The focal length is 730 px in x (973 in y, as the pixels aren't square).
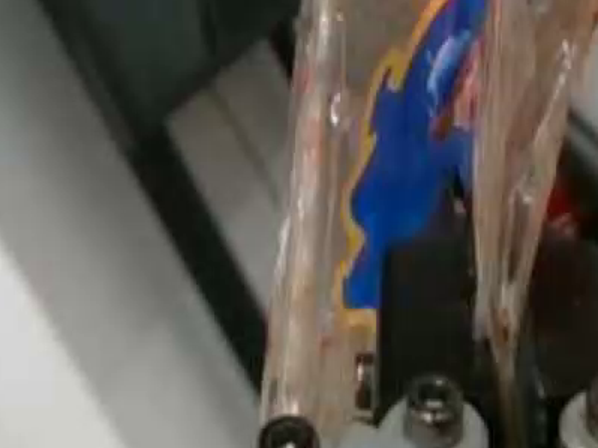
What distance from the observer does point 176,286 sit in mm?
947

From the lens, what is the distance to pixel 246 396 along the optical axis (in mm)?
999

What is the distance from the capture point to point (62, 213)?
2.720 feet

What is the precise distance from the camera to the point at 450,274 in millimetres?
114

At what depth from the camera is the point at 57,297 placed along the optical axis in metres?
0.793

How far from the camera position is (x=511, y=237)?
10.9 cm

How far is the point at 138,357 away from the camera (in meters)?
0.861

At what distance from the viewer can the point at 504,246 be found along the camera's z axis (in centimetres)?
10.9
